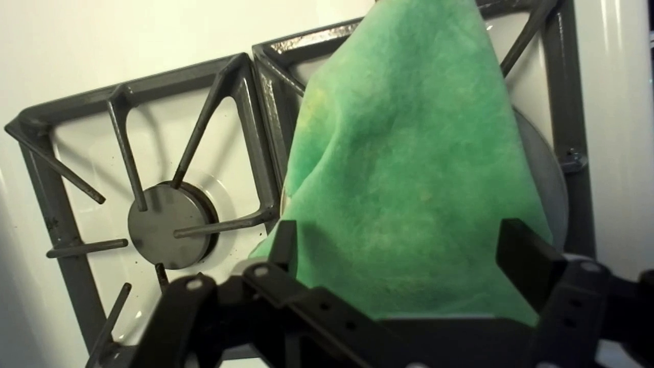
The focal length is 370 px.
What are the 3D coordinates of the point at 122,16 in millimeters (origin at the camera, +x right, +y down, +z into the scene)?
(-175, -144, 316)

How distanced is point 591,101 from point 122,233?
1.380 ft

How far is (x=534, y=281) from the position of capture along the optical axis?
133 mm

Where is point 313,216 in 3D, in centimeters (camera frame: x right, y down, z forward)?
(-0.7, 1.3, 16.5)

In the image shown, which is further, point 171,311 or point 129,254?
point 129,254

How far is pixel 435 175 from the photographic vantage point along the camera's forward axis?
0.546ft

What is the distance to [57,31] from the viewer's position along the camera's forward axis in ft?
1.072

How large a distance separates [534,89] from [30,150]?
438 millimetres

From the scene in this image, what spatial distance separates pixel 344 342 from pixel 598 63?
0.281 m

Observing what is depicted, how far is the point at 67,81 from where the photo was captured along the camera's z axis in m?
0.334

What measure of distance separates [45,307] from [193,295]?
0.397m

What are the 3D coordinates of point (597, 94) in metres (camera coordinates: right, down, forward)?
(0.187, -0.065, 0.262)

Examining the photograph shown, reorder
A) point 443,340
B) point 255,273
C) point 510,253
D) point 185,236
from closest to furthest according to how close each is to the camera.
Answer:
point 443,340 → point 255,273 → point 510,253 → point 185,236

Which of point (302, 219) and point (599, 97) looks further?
point (599, 97)

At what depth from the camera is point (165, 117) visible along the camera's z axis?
345 millimetres

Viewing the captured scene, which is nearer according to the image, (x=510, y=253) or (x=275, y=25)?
(x=510, y=253)

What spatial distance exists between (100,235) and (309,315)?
37.1 cm

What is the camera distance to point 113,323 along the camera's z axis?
1.181ft

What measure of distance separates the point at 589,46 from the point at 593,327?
0.247 m

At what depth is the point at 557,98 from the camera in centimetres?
27.1

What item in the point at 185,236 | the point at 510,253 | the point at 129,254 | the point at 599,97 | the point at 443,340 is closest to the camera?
the point at 443,340

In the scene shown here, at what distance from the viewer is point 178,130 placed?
0.347 metres

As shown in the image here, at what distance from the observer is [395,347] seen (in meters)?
0.075
